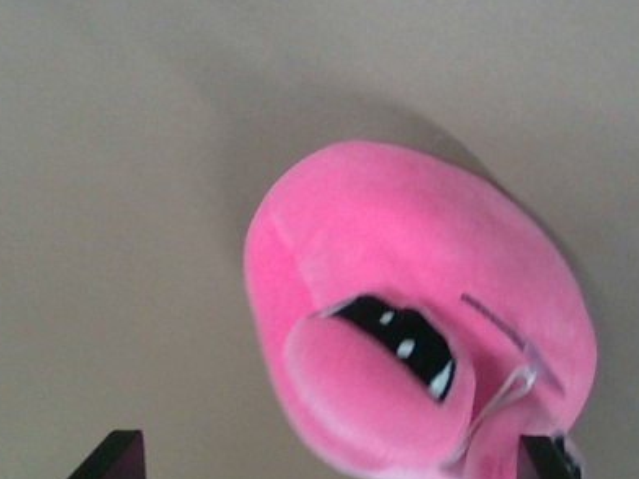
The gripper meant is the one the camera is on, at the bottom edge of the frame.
To grasp the pink toy at [426, 333], the jaws have to slide right.
The approach depth from the fingertips to the pink toy at [426, 333] is about 3.7cm.
